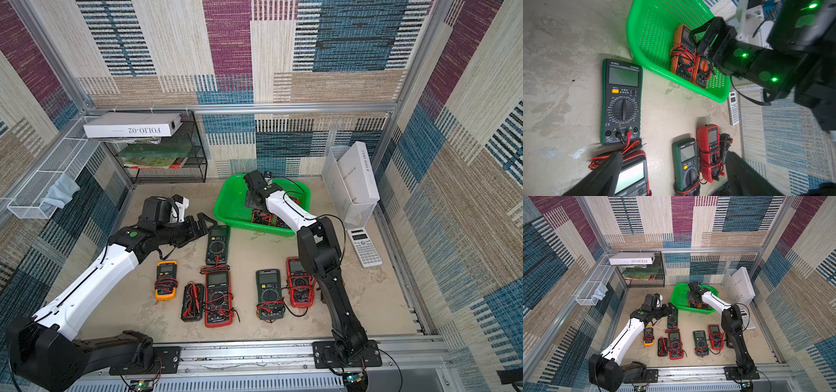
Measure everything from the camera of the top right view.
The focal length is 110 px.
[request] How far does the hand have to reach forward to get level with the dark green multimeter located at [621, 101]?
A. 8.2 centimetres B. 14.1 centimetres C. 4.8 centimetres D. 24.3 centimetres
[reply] B
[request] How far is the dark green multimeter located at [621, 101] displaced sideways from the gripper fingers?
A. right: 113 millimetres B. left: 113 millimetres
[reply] B
